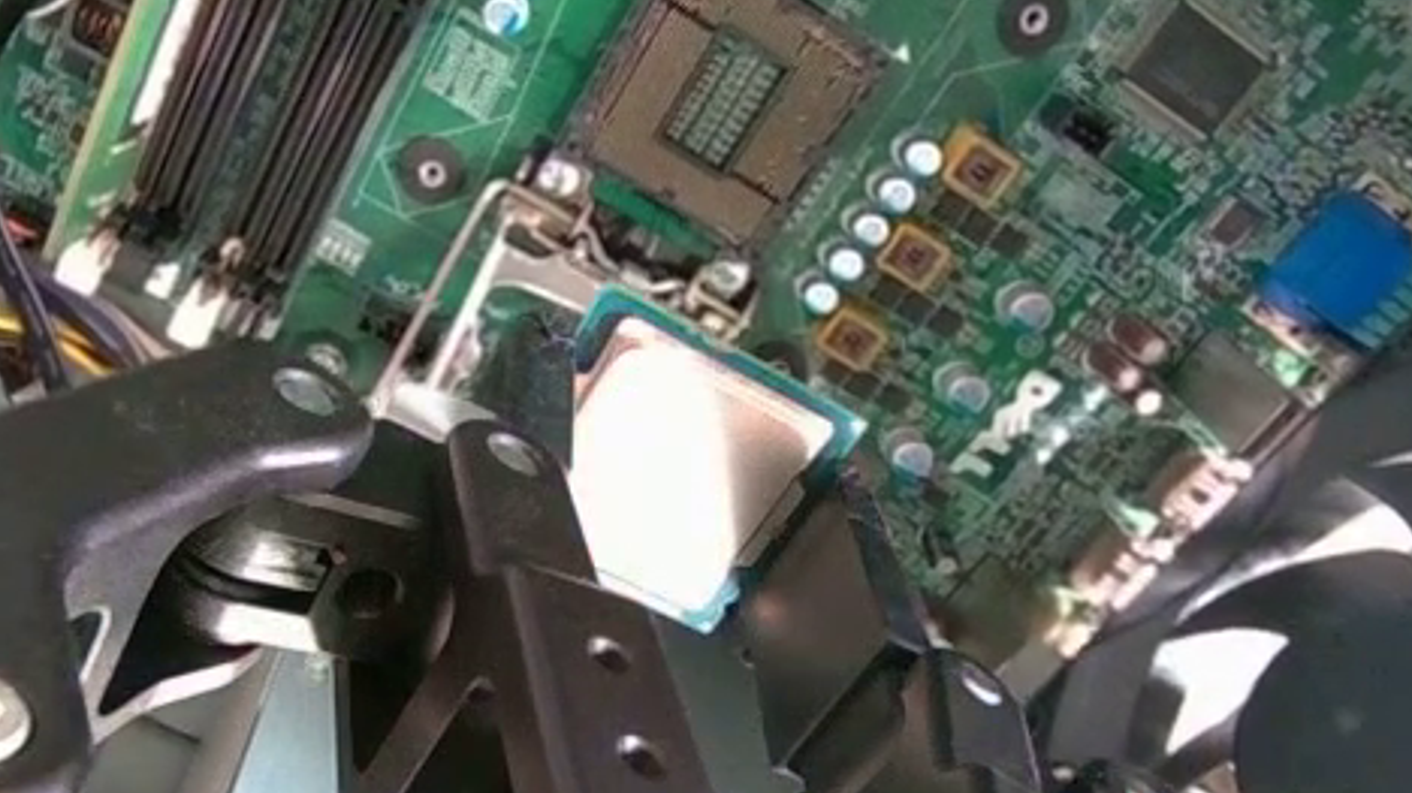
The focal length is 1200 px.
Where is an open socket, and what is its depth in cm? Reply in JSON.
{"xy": [731, 97], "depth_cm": 20.6}
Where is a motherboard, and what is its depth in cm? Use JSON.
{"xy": [1048, 155], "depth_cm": 21.2}
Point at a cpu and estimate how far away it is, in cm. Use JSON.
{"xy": [692, 465], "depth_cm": 14.9}
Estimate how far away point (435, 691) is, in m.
0.097
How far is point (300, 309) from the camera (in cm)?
22.9
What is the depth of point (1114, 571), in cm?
25.1
